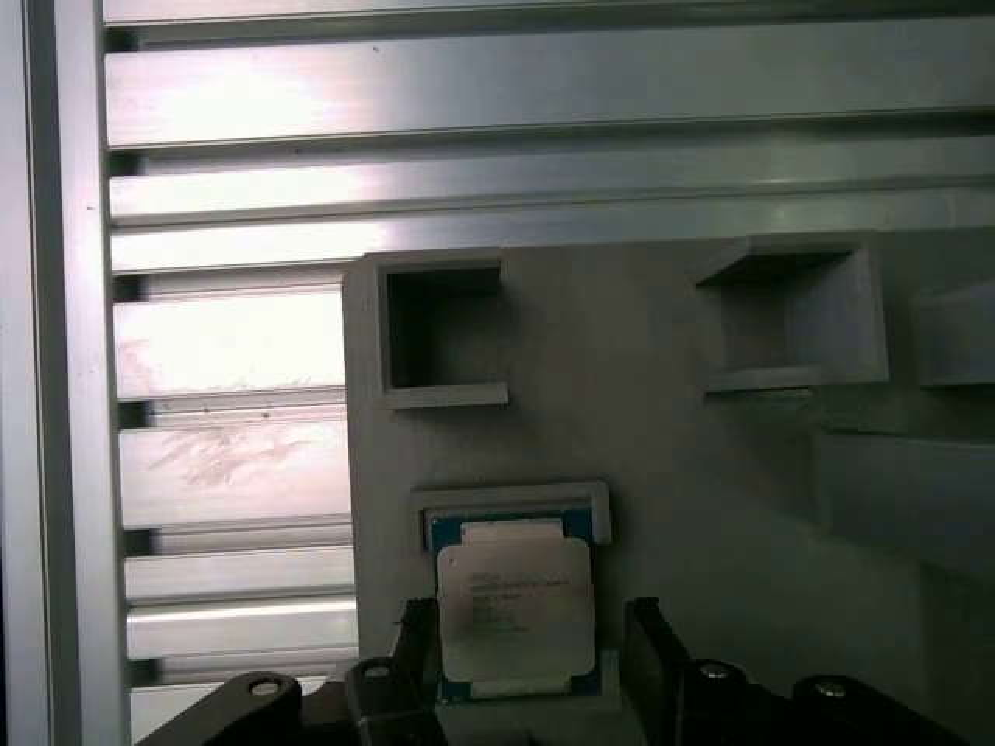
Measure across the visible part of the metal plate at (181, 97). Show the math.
Actual size ~ 3.0 cm
Edges: (549, 34), (553, 124)
Size in pixels = sqrt((553 - 549)**2 + (124 - 34)**2) = 90 px
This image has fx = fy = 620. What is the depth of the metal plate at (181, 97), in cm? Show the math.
Distance from the camera = focal length * actual size / size in pixels = 620 * 3.0 / 90 = 20.7 cm
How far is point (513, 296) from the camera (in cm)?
18.8
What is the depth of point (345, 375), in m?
0.188
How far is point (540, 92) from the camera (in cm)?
19.6
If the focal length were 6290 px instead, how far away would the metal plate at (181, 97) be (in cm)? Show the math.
Distance from the camera = focal length * actual size / size in pixels = 6290 * 3.0 / 90 = 209.7 cm
